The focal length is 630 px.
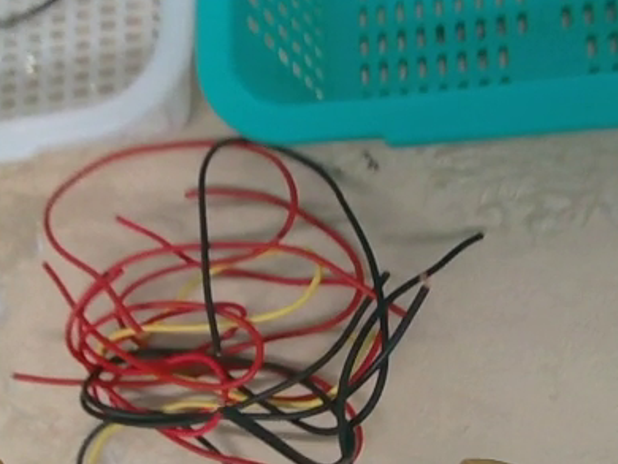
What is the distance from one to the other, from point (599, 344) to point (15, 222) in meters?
0.298

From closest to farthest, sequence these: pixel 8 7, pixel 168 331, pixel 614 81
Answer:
pixel 614 81 < pixel 168 331 < pixel 8 7

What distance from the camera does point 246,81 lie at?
21.8cm

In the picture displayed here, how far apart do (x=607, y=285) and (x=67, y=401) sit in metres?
0.262

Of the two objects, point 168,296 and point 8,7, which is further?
point 8,7

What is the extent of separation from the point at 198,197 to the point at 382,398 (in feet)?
0.433

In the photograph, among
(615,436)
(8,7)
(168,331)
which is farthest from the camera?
(8,7)

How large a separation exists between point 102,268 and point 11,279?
2.22 inches

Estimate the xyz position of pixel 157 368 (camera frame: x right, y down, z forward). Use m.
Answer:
(-0.073, 0.066, 0.292)

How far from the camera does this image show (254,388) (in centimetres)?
29.5

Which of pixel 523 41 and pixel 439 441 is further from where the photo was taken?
pixel 523 41

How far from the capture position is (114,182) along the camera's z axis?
0.331 metres

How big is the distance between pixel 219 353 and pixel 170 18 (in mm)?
150

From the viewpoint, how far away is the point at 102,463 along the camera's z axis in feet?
0.984

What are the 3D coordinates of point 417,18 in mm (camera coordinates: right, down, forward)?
(51, -103, 316)

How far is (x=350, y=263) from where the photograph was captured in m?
0.301

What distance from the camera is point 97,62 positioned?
34.0 cm

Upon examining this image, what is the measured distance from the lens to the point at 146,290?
1.034ft

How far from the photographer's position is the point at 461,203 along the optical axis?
299 mm

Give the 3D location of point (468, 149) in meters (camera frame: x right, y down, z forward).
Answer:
(0.073, -0.038, 0.303)

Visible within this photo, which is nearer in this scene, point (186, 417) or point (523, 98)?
point (523, 98)

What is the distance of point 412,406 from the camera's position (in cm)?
28.4

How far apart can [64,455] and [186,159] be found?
16.7 centimetres
